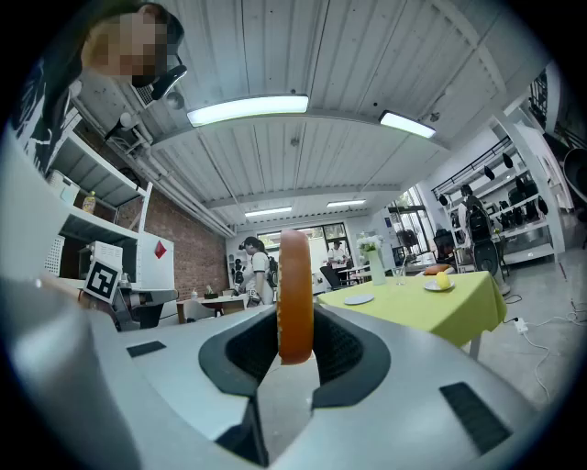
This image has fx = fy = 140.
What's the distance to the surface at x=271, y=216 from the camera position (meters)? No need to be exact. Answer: It's 4.54 meters away.
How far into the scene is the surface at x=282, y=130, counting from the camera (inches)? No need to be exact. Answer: Somewhere near 69 inches.
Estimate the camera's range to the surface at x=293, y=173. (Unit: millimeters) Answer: Roughly 2760 millimeters.
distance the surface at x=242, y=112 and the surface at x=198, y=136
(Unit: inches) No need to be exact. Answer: approx 38 inches
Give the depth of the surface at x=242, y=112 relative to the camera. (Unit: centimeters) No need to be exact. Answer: I'd say 108 centimeters.
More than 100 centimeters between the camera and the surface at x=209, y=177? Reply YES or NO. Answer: YES
